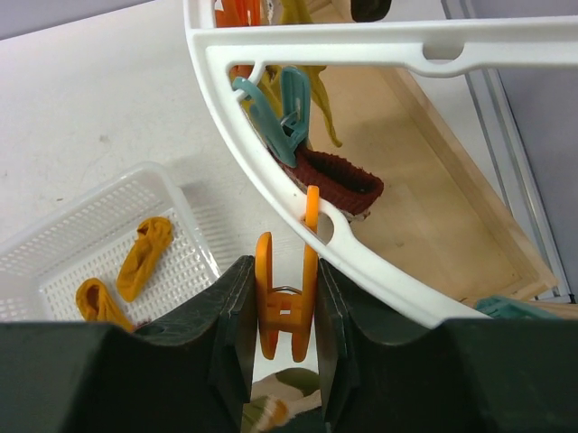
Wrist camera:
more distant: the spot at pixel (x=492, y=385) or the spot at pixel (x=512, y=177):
The spot at pixel (x=512, y=177)
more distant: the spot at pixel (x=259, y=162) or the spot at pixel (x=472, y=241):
The spot at pixel (x=472, y=241)
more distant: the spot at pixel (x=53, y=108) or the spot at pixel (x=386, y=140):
The spot at pixel (x=53, y=108)
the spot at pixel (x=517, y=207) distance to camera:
0.53m
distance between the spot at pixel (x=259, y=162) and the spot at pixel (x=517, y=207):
0.55m
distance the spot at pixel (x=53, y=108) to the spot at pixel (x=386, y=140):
0.60m
